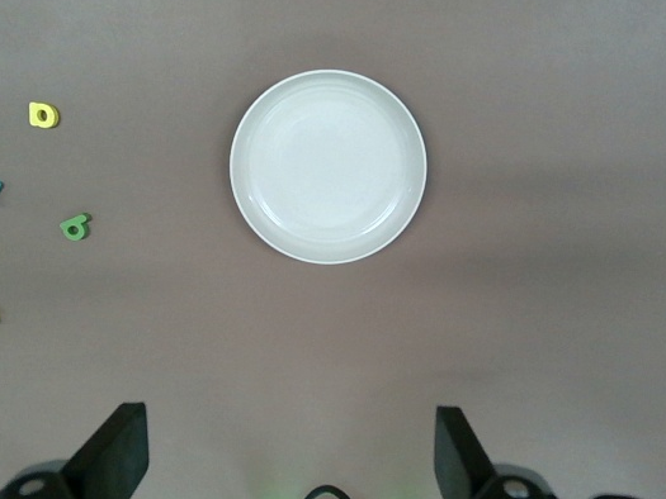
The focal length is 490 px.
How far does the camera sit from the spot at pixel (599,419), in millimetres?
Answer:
Estimated at 628 millimetres.
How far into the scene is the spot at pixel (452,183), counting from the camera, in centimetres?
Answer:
About 52.2 centimetres.
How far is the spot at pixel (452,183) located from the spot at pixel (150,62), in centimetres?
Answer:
~33.1 centimetres
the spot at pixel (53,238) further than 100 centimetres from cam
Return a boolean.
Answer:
False
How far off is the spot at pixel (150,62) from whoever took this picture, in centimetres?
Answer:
About 47.9 centimetres.
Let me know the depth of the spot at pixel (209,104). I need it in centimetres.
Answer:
Approximately 49.3 centimetres.
